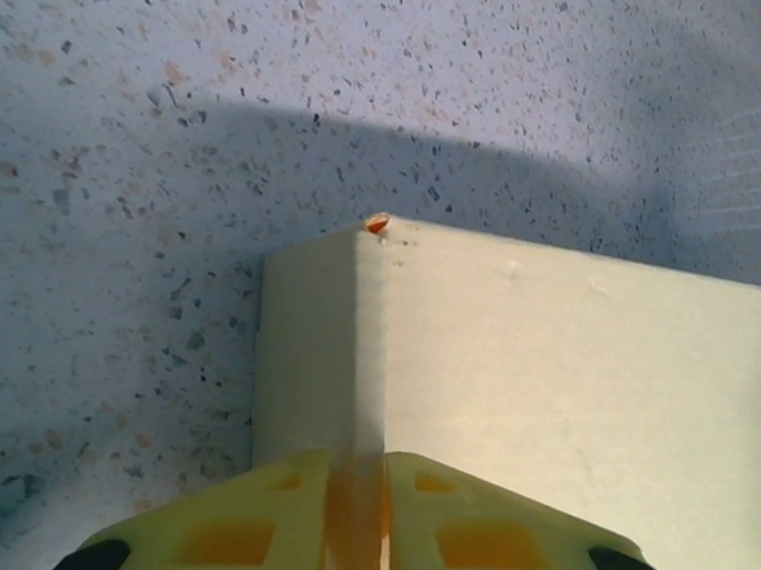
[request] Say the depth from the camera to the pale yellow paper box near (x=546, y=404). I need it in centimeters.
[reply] 12.0
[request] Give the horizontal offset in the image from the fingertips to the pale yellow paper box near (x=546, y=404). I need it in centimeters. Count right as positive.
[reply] +3.9
